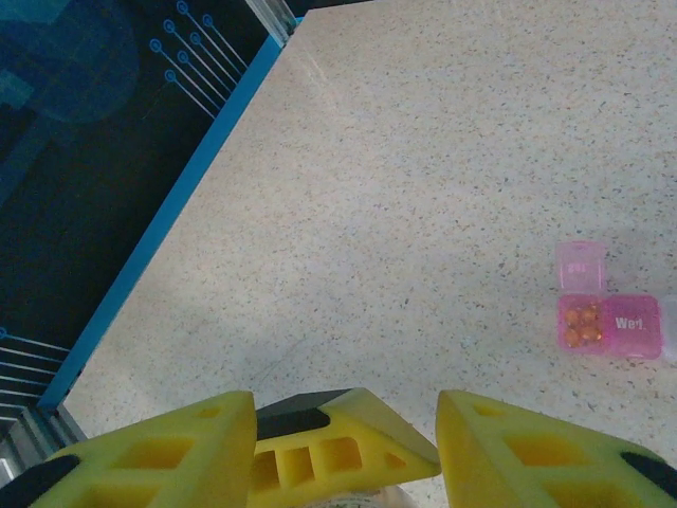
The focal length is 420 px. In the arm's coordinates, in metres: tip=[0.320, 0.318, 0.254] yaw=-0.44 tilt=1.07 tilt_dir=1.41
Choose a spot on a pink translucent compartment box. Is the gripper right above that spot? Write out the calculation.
Pink translucent compartment box: at (598, 323)
Going straight down, the gripper lands at: (403, 433)
Offset right in the picture: about 0.075 m
Offset up in the picture: about 0.084 m
Picture right, in the arm's axes = (cos(yaw), sin(yaw)) = (cos(-0.44), sin(-0.44)) = (0.905, -0.426)
Picture up, in the arm's axes = (-sin(yaw), cos(yaw)) = (0.426, 0.905)
Move = offset right * picture right + offset up * picture up = 0.075 * (0.905, -0.426) + 0.084 * (0.426, 0.905) = (0.104, 0.044) m
Target = tip + move = (0.320, 0.318) + (0.104, 0.044) = (0.424, 0.362) m
Distance to move = sqrt(0.104^2 + 0.044^2) = 0.113 m
Lined up (within 0.02 m)? 0.113 >= 0.02, so no
